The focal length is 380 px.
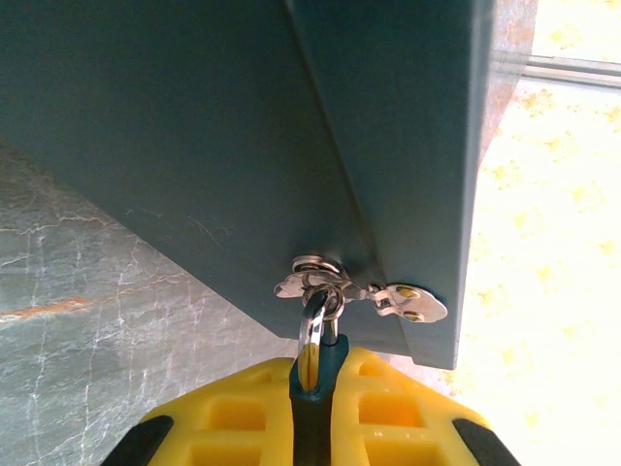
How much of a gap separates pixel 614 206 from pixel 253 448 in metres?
0.725

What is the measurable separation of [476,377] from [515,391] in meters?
0.057

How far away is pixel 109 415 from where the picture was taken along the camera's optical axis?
0.166 metres

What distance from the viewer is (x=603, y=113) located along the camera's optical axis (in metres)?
0.626

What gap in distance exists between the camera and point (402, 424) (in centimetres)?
7.2

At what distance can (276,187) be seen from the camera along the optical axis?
6.7 cm

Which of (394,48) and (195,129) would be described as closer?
(394,48)

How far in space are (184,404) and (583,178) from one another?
73.3cm

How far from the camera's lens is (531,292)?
60.6cm

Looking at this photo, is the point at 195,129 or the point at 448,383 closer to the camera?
the point at 195,129

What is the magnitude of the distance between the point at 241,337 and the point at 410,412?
0.172 meters

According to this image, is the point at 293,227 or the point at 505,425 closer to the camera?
the point at 293,227

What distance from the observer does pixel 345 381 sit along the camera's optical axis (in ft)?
0.252

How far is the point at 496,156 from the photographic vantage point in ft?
2.242

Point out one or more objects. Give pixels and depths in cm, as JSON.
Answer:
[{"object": "tin", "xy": [194, 146], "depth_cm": 6.5}, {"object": "padlock", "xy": [315, 413], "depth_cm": 7.2}]

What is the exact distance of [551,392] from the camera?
0.563 meters

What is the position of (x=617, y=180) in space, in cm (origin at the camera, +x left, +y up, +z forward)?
(-49.0, 8.5, 59.4)

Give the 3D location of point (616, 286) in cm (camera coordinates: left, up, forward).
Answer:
(-46.2, -7.9, 56.1)
